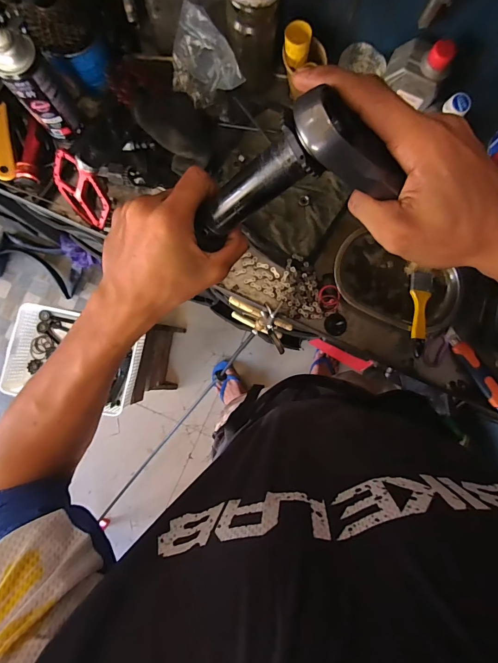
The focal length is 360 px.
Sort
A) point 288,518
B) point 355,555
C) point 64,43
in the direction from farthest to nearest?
1. point 64,43
2. point 288,518
3. point 355,555

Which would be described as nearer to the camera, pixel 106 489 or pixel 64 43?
pixel 64 43

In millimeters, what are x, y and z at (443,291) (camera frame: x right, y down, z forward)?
(345, -72, 606)

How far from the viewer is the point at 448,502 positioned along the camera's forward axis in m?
0.229

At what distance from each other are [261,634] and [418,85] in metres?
0.633

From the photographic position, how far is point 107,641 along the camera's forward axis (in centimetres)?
20.3

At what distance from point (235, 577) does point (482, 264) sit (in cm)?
24.4

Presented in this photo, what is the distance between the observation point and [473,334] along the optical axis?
2.009 feet

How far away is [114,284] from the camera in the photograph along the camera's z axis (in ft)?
0.966

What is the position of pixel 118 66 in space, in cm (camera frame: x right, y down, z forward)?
(-21.5, -44.2, 59.8)

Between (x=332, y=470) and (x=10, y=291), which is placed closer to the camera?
(x=332, y=470)

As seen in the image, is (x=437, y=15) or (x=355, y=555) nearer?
(x=355, y=555)

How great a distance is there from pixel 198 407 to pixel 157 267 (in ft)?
4.022

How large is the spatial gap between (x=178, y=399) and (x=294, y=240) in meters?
1.028

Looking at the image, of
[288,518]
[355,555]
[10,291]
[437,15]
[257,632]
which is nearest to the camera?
[257,632]

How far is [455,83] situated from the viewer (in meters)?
0.494

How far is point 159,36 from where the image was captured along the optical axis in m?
0.574

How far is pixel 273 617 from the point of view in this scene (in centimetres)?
18.6

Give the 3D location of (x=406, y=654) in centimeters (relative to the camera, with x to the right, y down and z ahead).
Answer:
(7.1, 14.6, 15.9)

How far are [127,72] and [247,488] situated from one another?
667 millimetres

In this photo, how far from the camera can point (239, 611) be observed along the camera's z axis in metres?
0.194

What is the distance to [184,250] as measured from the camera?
0.881ft

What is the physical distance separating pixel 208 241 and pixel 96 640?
259mm
